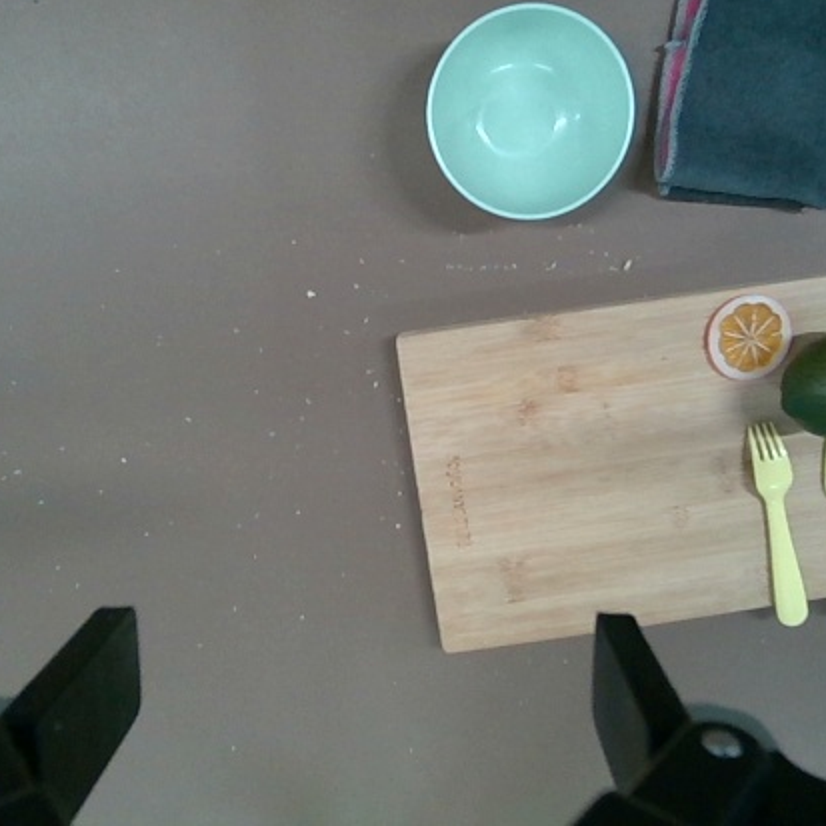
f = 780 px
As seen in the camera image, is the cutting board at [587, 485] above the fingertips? Yes.
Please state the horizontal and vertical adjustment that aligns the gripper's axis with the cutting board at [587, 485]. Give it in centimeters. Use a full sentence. The alignment correction needed for the cutting board at [587, 485] in the tool frame is 12.6 cm right and 7.6 cm down.
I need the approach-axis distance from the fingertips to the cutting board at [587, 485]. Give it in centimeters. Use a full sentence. Measured along the approach axis, the fingertips are short of the cutting board at [587, 485] by 36.2 cm.
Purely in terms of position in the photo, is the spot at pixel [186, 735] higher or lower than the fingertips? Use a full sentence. In the photo, the spot at pixel [186, 735] appears lower than the fingertips.
